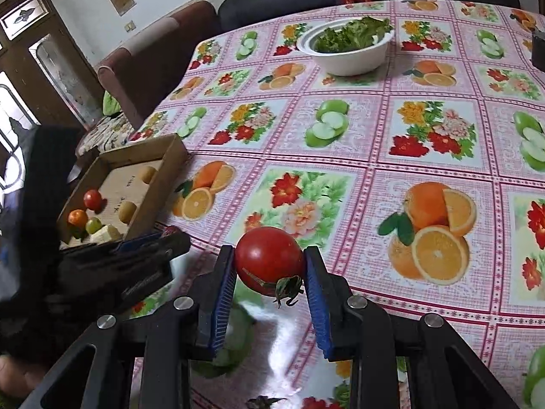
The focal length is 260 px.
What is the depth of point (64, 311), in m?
0.077
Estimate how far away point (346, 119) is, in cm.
28.8
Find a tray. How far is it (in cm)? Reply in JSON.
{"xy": [152, 190], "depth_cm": 29.0}
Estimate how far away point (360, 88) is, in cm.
31.6
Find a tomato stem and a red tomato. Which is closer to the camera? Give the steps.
Tomato stem: at (260, 404), depth ~ 13.0 cm
Red tomato: at (266, 258), depth ~ 10.3 cm
Depths: 10.3 < 13.0
Answer: red tomato
